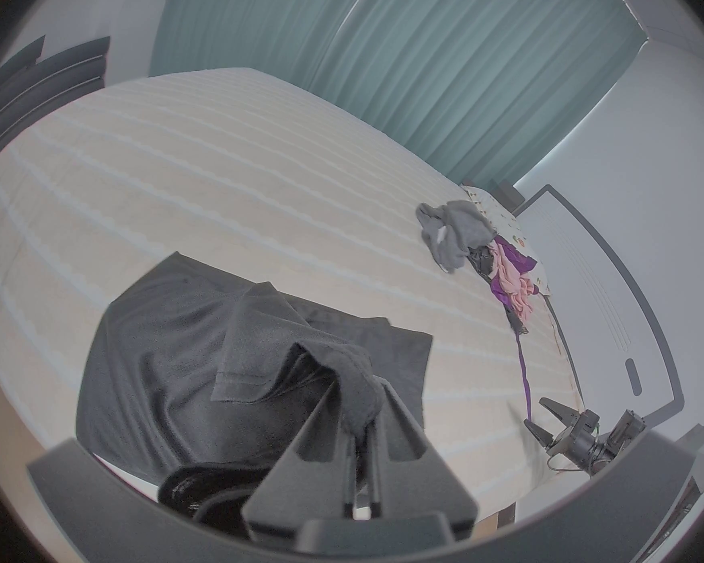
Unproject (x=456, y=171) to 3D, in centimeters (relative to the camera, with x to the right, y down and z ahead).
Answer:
(81.1, -86.4, 139.5)

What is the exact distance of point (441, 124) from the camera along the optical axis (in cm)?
113.9

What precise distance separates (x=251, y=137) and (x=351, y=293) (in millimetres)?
404

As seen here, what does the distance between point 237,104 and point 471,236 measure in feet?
2.374

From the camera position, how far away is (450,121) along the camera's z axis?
43.58 inches

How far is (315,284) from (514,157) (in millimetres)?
1841

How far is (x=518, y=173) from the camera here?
1.259m

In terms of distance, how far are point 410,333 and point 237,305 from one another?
0.210 m

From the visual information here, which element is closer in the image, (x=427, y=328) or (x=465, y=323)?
(x=427, y=328)

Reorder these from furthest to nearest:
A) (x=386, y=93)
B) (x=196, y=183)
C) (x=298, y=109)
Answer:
(x=386, y=93), (x=298, y=109), (x=196, y=183)

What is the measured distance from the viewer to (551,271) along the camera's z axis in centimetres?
82.9

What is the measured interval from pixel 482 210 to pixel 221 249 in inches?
47.10

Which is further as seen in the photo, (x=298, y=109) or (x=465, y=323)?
(x=298, y=109)

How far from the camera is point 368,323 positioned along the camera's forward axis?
0.251 m

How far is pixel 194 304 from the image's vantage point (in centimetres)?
15.7

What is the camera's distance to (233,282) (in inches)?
7.98

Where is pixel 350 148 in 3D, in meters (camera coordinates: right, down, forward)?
(-0.007, -0.418, 0.585)

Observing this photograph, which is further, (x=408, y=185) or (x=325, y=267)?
(x=408, y=185)

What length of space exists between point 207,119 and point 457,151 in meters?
1.562

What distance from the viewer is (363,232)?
366 millimetres

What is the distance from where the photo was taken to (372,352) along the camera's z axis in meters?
0.232

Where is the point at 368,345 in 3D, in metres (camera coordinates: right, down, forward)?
(0.018, 0.074, 0.234)

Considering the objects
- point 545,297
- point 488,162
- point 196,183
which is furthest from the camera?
point 488,162
